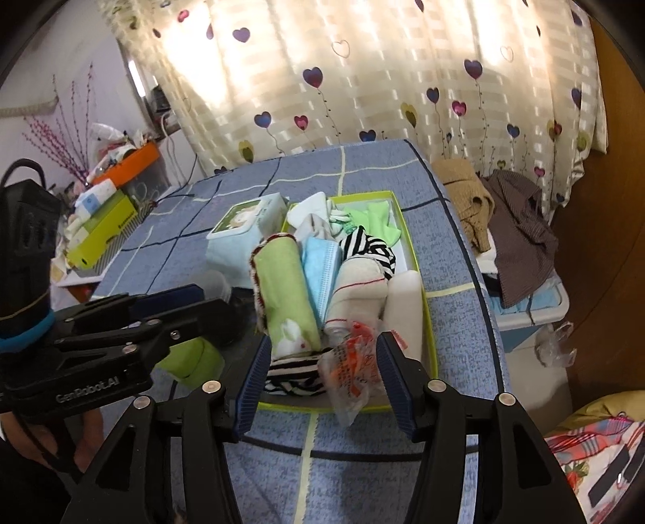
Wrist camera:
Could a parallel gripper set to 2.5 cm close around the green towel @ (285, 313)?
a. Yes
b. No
b
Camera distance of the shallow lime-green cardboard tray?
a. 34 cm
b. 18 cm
b
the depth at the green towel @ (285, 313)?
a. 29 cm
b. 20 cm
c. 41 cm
b
